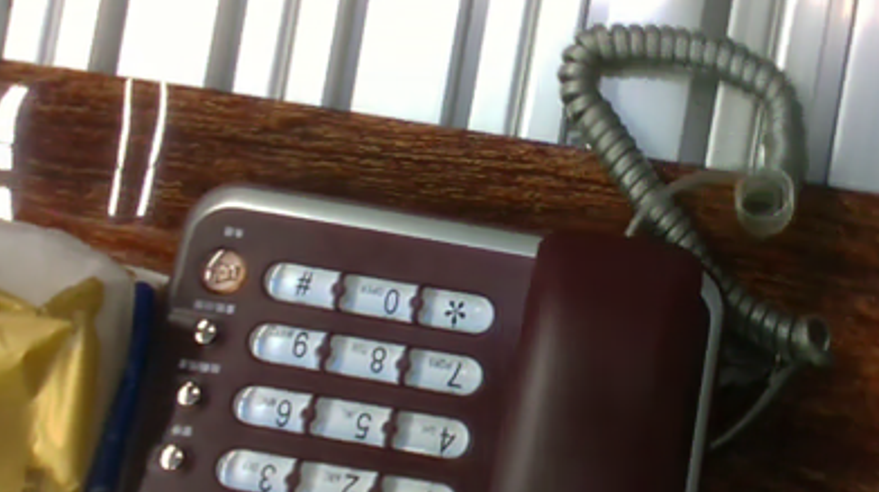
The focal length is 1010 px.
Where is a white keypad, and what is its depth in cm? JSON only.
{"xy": [347, 421], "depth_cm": 29.3}
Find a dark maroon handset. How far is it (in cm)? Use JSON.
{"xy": [599, 454], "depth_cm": 28.8}
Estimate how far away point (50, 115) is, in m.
0.338
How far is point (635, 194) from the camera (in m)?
0.320
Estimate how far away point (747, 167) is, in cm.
33.0
